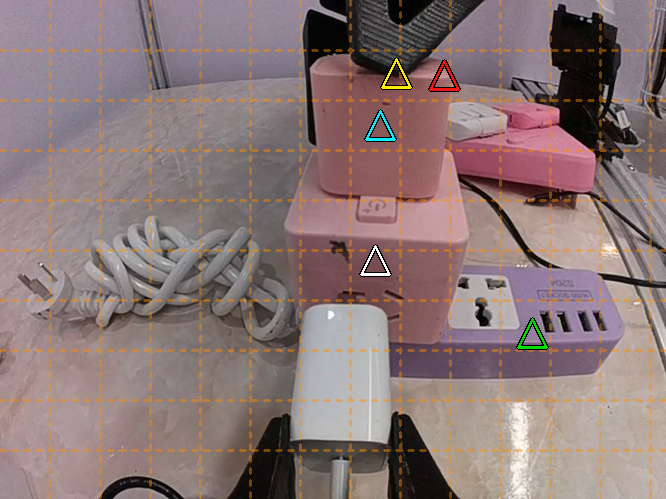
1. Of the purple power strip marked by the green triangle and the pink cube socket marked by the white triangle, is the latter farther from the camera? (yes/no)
No
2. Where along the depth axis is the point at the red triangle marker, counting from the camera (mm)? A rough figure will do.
90
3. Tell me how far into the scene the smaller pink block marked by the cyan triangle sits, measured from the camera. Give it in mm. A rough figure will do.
101
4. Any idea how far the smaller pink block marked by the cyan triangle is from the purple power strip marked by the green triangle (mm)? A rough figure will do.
112
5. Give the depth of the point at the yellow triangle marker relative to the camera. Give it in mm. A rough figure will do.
89
